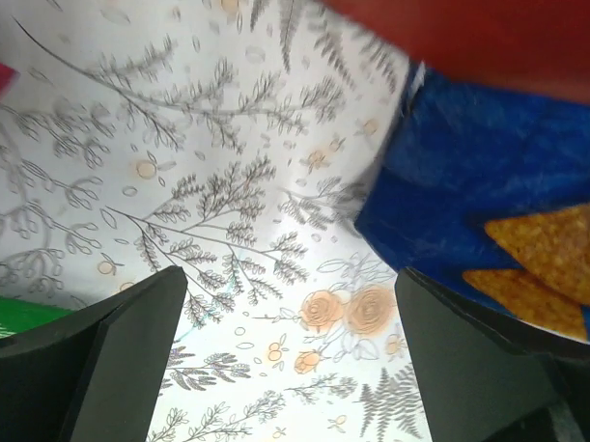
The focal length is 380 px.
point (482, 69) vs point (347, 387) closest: Point (482, 69)
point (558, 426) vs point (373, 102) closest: Point (558, 426)
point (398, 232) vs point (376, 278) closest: Point (398, 232)
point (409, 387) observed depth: 30.3 centimetres
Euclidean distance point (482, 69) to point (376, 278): 14.4 centimetres
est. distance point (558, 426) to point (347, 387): 23.3 centimetres
